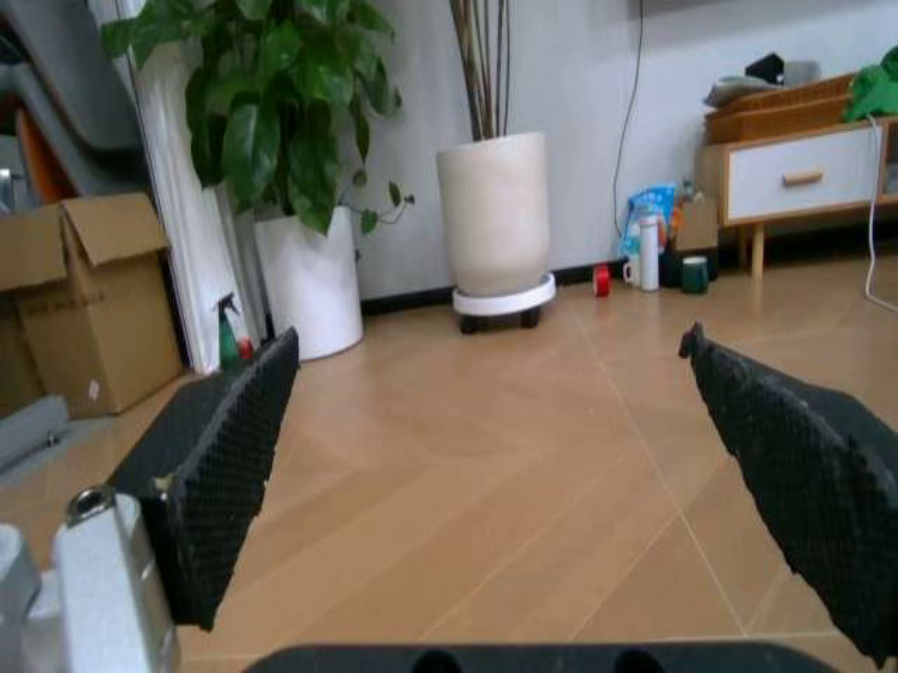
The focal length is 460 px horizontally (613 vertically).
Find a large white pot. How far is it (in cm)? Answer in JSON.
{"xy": [306, 265], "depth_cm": 169.0}
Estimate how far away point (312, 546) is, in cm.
79.9
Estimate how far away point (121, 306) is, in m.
1.598
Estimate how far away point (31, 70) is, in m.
1.643
